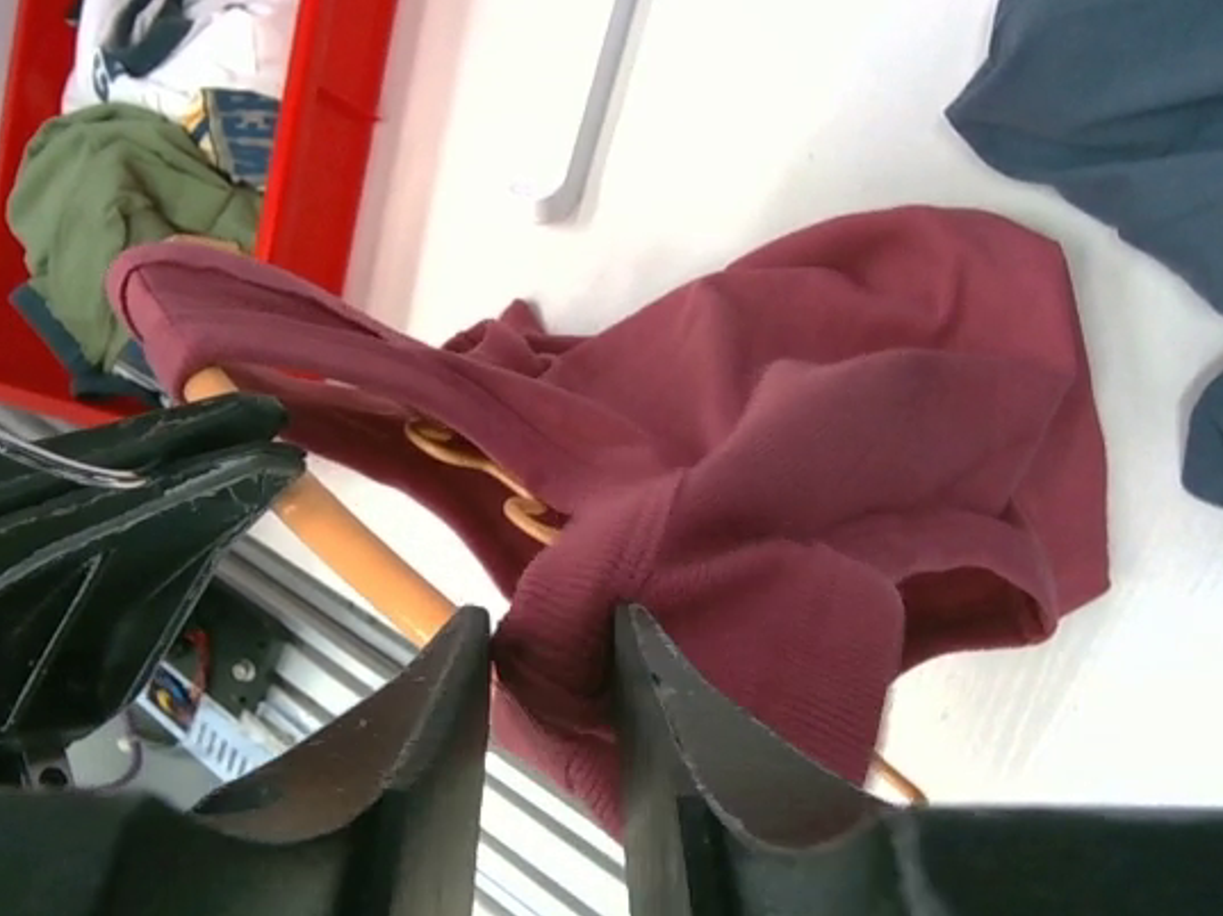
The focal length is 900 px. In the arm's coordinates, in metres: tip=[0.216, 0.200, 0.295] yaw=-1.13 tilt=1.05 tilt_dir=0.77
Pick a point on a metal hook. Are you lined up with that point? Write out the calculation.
Metal hook: pixel (35, 454)
Going straight down, the gripper lands at: (551, 616)
Error right in the picture ≈ -0.080 m
Error up in the picture ≈ 0.027 m
Picture right, in the arm's axes = (cos(yaw), sin(yaw)) = (cos(-1.13), sin(-1.13)) = (0.427, -0.904)
Picture up, in the arm's axes = (-sin(yaw), cos(yaw)) = (0.904, 0.427)
Move = error right × picture right + error up × picture up = -0.080 × (0.427, -0.904) + 0.027 × (0.904, 0.427) = (-0.010, 0.084) m
Target = tip + move = (0.216, 0.200) + (-0.010, 0.084) = (0.206, 0.284) m
Length of the move = √((-0.010)² + 0.084²) = 0.085 m
Lined up (within 0.02 m)? 0.085 ≥ 0.02, so no
